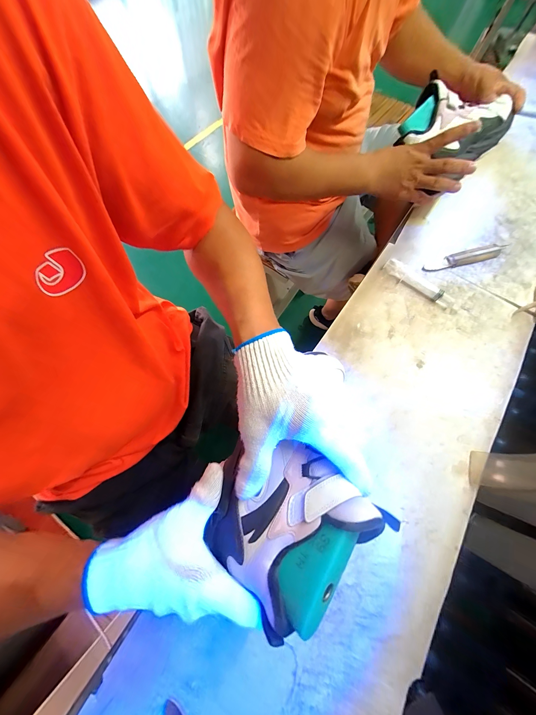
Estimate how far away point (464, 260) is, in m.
0.476
